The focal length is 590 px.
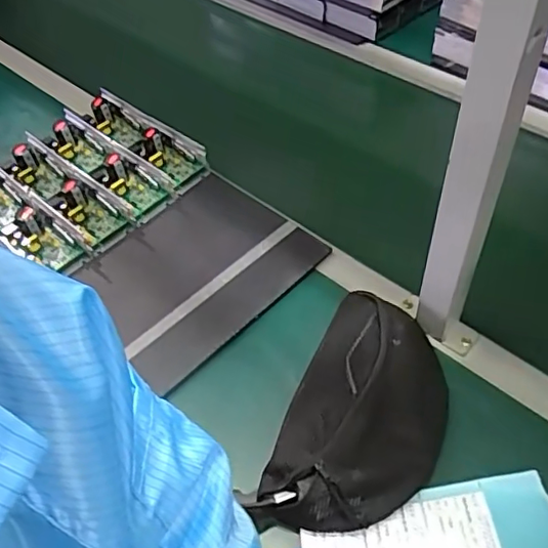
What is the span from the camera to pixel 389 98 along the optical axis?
117.8cm

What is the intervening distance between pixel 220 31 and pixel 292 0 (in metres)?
0.277

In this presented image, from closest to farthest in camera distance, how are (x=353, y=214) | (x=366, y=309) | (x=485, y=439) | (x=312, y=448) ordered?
(x=312, y=448) < (x=485, y=439) < (x=366, y=309) < (x=353, y=214)

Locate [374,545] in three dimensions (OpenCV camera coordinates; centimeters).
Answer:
(9.6, 25.9, 56.5)

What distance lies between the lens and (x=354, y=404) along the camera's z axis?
1.880 feet

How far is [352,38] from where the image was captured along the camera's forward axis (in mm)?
1174

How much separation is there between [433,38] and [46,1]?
1.158m

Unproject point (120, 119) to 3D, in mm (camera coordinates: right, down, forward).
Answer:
(-257, -258, 983)

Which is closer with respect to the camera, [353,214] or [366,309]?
[366,309]

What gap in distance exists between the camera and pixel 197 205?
2.890ft

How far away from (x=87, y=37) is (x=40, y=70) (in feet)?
1.808

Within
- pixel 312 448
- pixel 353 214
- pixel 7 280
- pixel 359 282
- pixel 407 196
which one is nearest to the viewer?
pixel 7 280

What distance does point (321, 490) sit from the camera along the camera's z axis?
551mm

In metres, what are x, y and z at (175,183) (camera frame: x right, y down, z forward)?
(-0.150, -0.137, 0.895)

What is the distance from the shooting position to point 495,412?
65.0 cm

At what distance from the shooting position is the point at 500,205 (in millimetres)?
1057

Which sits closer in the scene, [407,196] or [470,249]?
[470,249]

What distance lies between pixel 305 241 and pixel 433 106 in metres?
0.471

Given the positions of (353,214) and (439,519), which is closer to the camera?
(439,519)

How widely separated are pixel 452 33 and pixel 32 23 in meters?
1.278

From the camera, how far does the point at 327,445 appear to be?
0.563 meters

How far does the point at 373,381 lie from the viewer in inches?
23.24

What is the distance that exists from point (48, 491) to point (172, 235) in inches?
24.55
